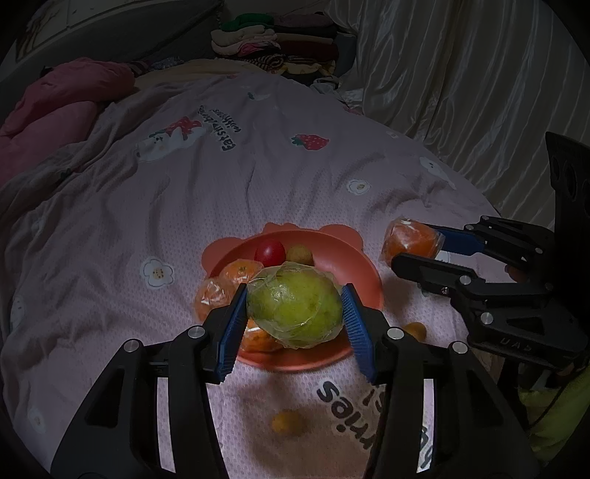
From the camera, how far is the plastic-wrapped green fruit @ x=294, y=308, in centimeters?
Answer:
Approx. 9.3 cm
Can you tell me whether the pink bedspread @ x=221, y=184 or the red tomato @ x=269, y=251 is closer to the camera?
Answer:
The red tomato
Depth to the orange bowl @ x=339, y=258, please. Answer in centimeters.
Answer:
Approx. 22.1 cm
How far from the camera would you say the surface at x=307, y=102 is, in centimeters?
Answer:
Approx. 52.5 cm
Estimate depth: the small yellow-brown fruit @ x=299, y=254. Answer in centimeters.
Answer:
Approx. 21.1 cm
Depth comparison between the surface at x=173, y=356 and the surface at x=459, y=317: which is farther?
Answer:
The surface at x=459, y=317
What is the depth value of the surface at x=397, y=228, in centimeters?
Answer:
Approx. 13.6 cm
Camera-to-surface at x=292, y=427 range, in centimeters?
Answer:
Approx. 12.0 cm
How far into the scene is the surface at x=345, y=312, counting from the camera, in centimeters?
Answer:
Approx. 10.3 cm
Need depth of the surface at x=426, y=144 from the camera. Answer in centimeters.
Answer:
Approx. 125.5 cm
